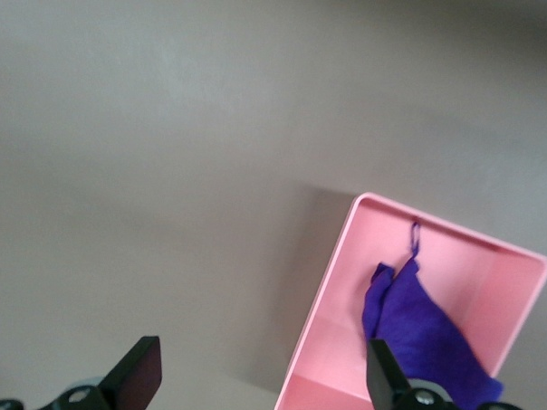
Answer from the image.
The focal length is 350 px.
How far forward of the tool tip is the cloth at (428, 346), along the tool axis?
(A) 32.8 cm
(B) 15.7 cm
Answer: A
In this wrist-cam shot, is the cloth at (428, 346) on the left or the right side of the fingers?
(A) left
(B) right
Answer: B
